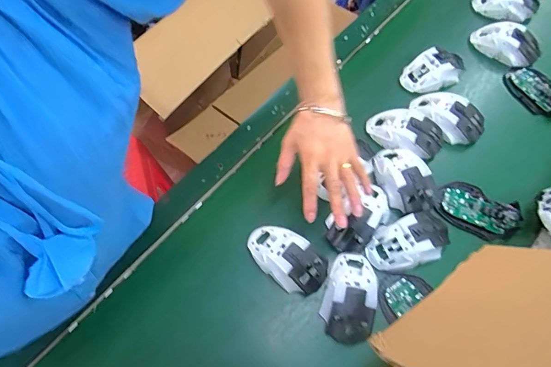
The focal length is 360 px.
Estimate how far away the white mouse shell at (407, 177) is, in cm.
53.4
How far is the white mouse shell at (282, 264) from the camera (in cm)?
49.0
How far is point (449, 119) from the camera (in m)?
0.56
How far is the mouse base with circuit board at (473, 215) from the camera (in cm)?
51.9
